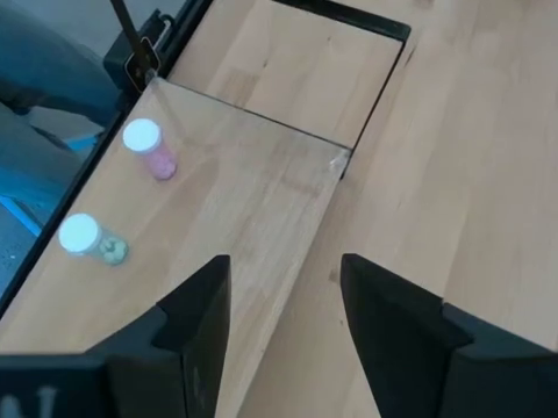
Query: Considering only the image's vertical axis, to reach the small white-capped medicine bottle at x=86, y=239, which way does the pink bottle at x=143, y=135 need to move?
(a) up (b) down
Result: (b) down
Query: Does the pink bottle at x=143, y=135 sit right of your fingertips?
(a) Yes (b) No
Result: (b) No
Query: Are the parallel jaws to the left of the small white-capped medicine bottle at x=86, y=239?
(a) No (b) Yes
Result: (a) No
